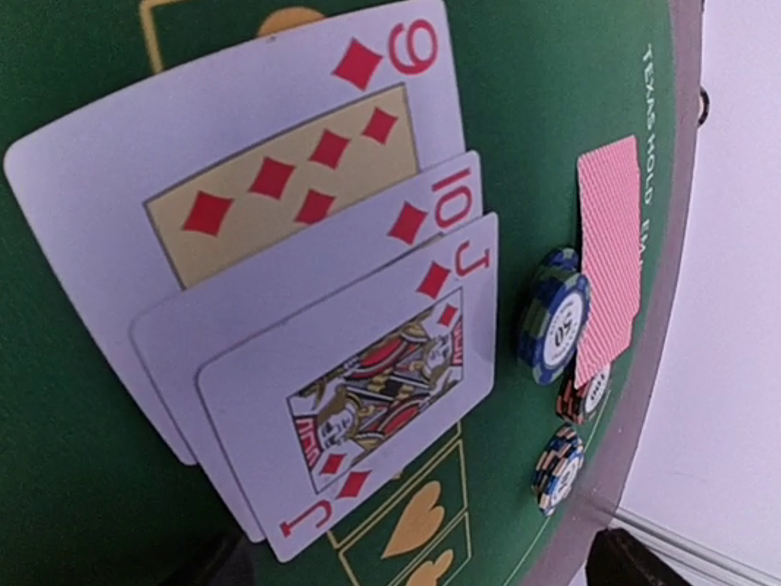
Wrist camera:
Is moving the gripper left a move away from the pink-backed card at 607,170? yep
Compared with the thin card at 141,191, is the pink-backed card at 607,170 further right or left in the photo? right
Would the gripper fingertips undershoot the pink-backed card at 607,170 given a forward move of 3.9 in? yep
